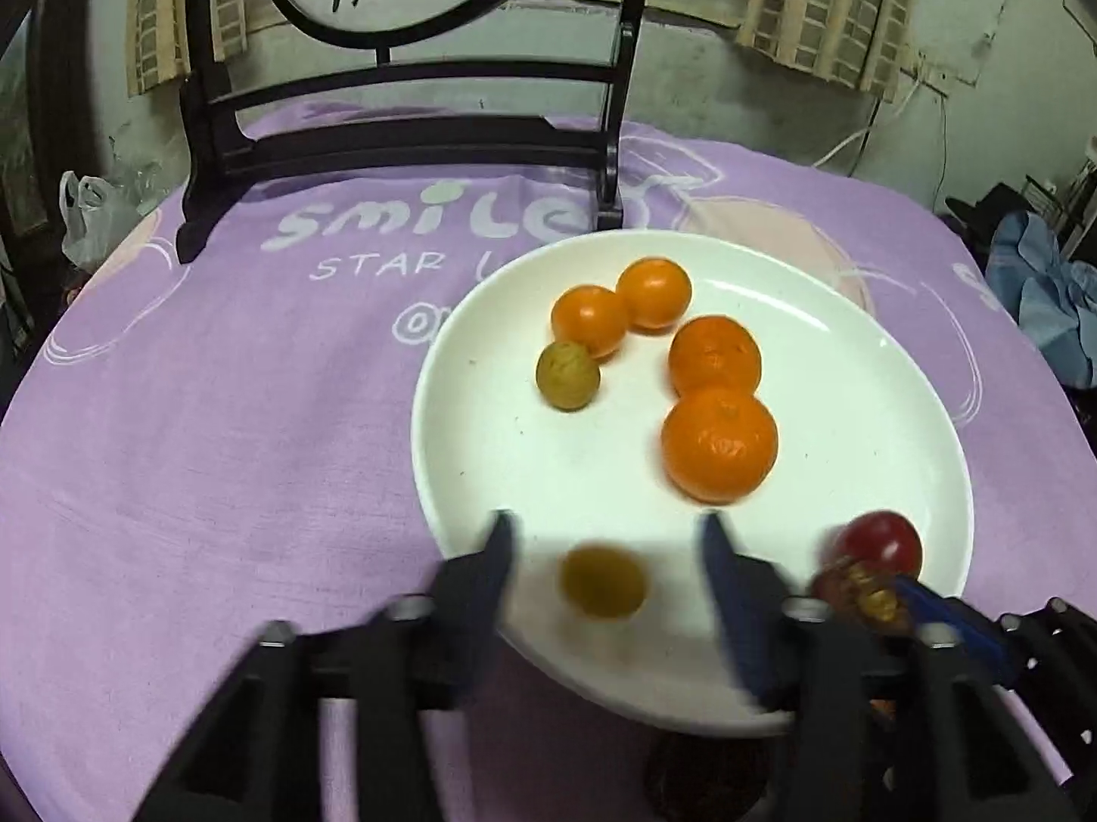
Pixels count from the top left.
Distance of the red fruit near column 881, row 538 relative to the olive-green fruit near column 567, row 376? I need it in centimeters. 14.0 centimeters.
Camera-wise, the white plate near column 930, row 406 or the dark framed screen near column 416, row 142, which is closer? The white plate.
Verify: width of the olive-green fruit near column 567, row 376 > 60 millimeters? No.
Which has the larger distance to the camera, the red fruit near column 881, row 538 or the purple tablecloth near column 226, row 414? The purple tablecloth.
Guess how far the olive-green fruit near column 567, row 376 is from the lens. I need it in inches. 7.5 inches.
